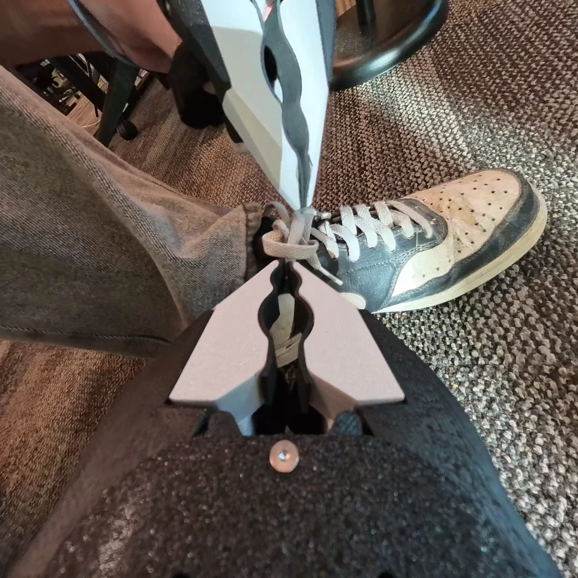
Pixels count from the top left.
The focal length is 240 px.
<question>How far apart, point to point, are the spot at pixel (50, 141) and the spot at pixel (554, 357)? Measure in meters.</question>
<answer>Close to 0.312 m.</answer>
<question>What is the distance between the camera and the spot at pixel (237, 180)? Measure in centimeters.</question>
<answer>Looks like 45.3 cm.</answer>
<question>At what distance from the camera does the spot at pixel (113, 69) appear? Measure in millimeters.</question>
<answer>It's about 660 mm away.</answer>
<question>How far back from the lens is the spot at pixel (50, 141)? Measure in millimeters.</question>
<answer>About 111 mm.</answer>
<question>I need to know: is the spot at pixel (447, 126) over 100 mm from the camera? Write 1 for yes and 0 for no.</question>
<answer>1</answer>
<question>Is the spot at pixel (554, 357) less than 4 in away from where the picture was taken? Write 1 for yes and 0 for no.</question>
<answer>0</answer>
